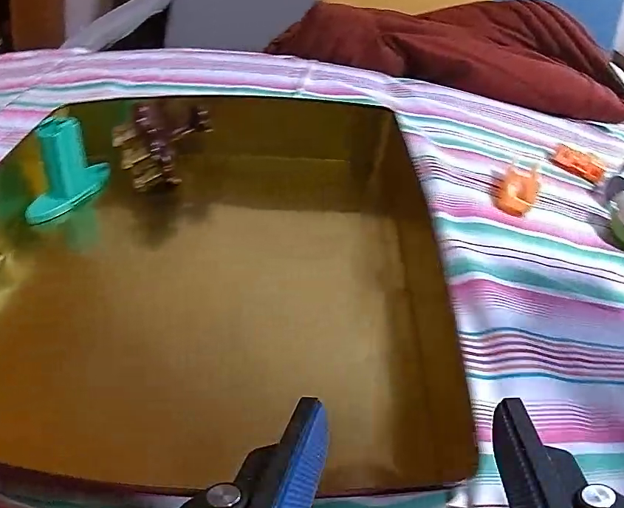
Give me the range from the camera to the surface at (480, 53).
around 51.8 centimeters

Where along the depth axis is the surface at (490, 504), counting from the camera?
around 16.9 centimeters

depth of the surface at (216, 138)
around 34.3 centimeters

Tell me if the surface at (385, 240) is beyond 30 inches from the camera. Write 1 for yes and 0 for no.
0

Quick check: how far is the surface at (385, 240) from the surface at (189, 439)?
around 17.1 centimeters

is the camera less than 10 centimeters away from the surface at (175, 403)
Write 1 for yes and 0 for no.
0

